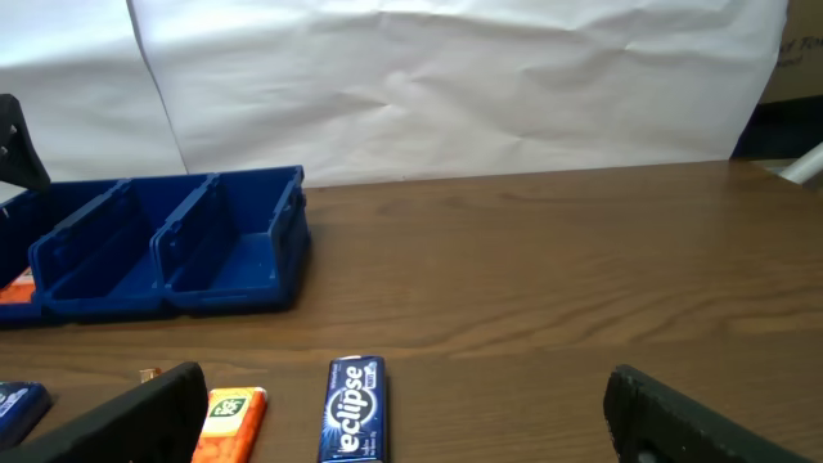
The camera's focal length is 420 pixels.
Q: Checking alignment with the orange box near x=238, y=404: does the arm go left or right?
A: left
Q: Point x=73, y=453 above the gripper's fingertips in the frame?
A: no
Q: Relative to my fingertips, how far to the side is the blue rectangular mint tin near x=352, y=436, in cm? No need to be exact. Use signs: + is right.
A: -3
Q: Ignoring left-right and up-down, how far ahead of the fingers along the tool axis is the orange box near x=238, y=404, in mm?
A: 117
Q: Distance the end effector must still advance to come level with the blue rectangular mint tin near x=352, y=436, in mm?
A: 87
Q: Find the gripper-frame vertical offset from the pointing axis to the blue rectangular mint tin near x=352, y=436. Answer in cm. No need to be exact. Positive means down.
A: 15
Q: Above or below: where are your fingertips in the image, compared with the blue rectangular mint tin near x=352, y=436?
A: above
